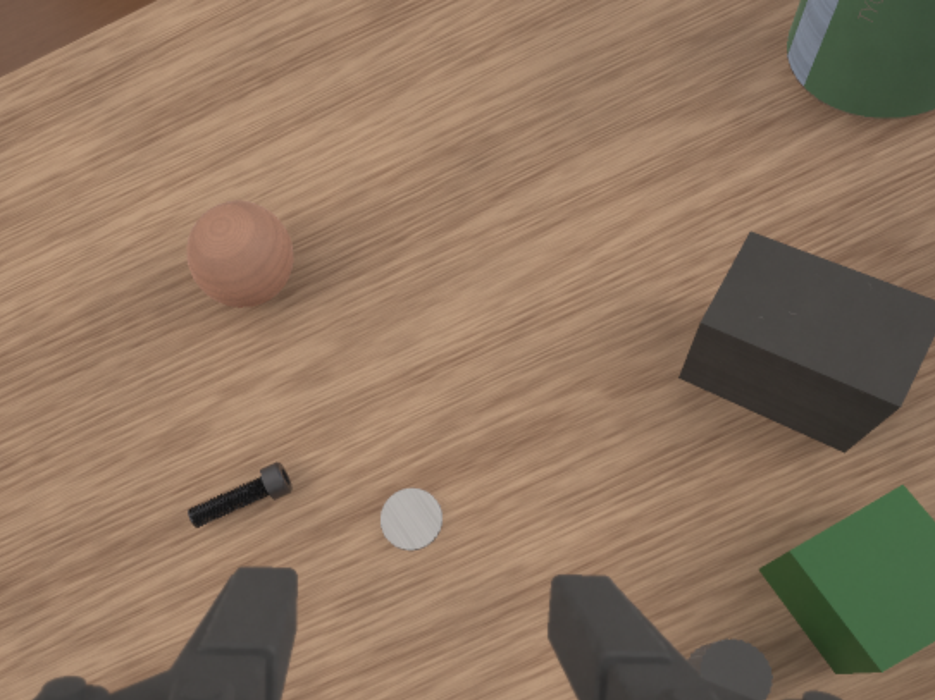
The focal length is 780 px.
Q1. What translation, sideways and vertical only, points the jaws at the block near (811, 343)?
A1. Right: 115mm; up: 36mm

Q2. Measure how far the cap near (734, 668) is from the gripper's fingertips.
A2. 125mm

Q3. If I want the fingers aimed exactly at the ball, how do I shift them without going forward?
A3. Left: 56mm; up: 63mm

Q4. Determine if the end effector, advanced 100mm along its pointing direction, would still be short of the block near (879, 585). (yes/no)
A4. No

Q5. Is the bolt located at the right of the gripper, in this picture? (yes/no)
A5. No

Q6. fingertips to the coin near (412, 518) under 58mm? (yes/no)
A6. No

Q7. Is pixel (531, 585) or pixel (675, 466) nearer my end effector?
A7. Pixel (531, 585)

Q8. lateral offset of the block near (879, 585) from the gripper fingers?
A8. Right: 124mm

